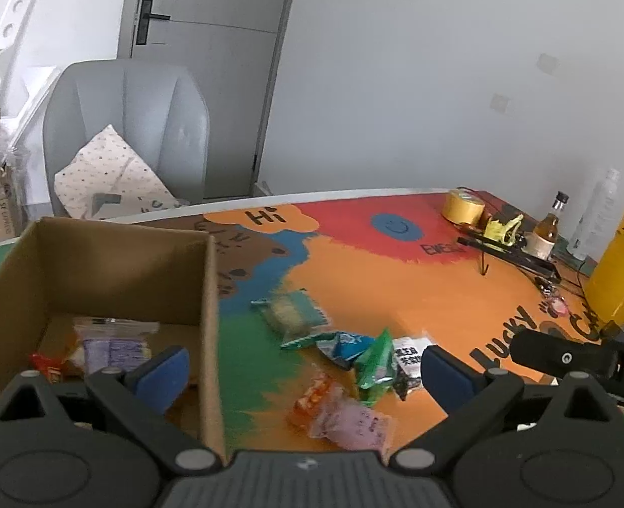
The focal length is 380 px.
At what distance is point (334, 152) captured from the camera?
1627 millimetres

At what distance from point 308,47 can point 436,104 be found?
84.4 centimetres

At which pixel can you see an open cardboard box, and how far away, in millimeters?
(209, 306), 218 millimeters

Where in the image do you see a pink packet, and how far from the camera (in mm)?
(354, 427), 248 mm

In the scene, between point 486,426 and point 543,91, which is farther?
point 543,91

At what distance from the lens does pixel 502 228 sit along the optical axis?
2.080 feet

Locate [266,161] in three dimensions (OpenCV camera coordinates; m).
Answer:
(-0.263, -0.537, 2.129)

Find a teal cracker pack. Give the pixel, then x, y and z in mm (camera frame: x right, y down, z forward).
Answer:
(292, 314), at (-18, 56, 349)

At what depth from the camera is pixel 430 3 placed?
1066 mm

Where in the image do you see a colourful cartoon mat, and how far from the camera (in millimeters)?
(409, 286), 472 millimeters

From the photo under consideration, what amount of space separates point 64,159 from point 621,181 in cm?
141.9

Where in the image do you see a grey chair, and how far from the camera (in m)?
(129, 125), 0.921 m

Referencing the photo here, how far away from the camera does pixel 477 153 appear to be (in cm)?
106.6

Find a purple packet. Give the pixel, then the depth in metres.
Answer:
(113, 352), 0.217 metres

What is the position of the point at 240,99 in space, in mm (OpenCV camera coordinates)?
(-388, -849, 1919)

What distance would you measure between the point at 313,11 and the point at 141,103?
3.711 feet

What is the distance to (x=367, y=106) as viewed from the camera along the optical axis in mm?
1423

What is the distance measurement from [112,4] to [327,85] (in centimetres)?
110.0

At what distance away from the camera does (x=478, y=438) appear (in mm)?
68

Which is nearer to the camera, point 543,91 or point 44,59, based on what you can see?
point 543,91

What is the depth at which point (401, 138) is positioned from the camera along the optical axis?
130.6 cm

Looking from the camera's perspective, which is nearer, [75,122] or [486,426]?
[486,426]

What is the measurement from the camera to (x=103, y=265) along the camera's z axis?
0.275 meters
